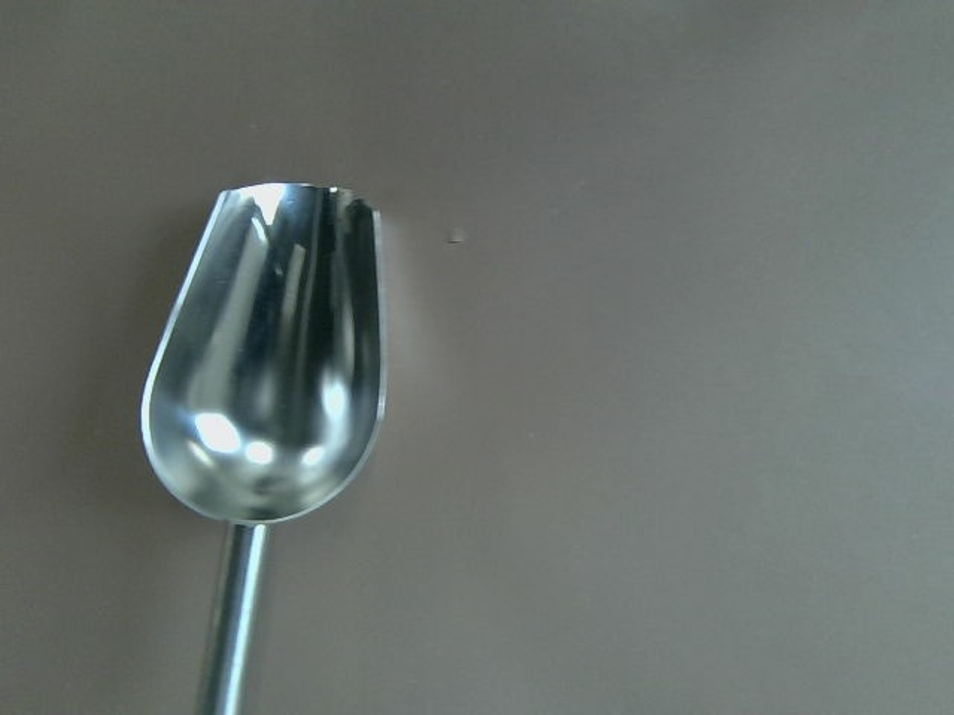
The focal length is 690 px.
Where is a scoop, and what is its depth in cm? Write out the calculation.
Location: (263, 401)
Opposite edges: (142, 402), (350, 480)
Span in the image = sqrt((350 - 142)**2 + (480 - 402)**2) = 222 px
True span ~ 9.7 cm
Depth = focal length * true span / span in the image = 690 * 9.7 / 222 = 30.1 cm
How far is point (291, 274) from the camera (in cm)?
30.4
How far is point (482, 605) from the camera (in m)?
0.317
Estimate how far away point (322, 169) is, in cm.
31.3
